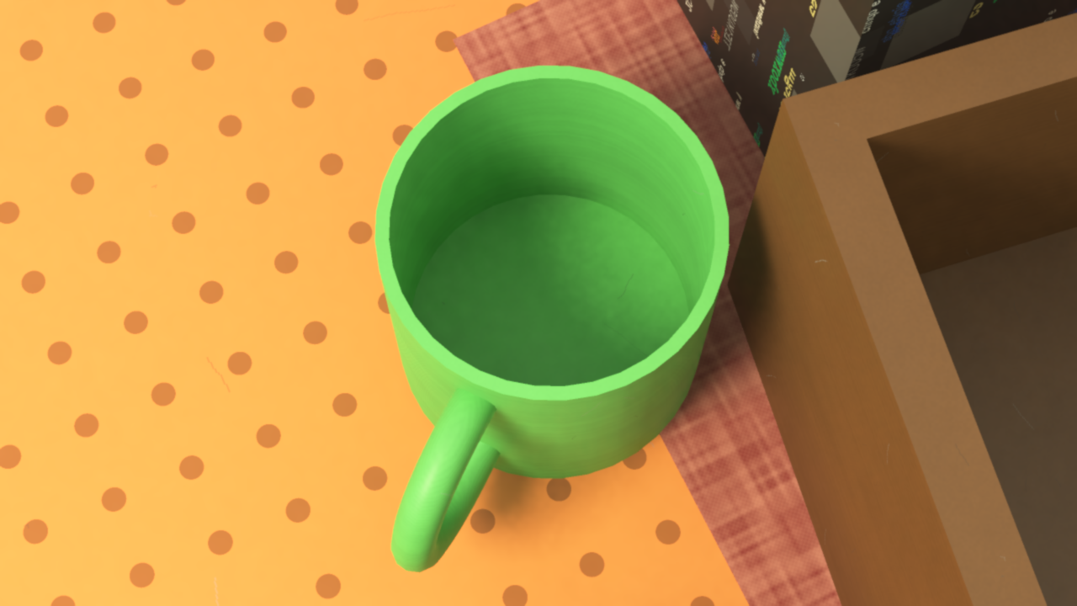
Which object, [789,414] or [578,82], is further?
[789,414]

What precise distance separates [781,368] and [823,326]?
0.06 meters

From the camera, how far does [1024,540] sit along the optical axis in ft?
1.58

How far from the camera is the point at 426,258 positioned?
1.630 feet

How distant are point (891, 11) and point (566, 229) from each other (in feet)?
0.42

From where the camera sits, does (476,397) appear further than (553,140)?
No

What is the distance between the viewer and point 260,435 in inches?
19.41

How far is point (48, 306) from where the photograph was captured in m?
0.50

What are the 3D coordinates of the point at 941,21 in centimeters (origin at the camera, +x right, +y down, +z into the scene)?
(8.5, -5.9, 42.2)

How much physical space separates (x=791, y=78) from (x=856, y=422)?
94mm

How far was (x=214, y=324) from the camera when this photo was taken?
19.74 inches

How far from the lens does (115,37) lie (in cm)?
52.4

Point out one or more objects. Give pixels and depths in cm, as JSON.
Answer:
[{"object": "mug", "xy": [543, 283], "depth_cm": 50.0}]

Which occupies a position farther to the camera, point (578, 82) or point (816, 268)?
point (578, 82)

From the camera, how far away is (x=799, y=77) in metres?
0.46

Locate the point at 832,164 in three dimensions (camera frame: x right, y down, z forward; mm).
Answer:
(57, -27, 385)

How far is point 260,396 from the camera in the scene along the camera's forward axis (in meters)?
0.50

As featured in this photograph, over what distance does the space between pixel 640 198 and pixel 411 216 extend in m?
0.06
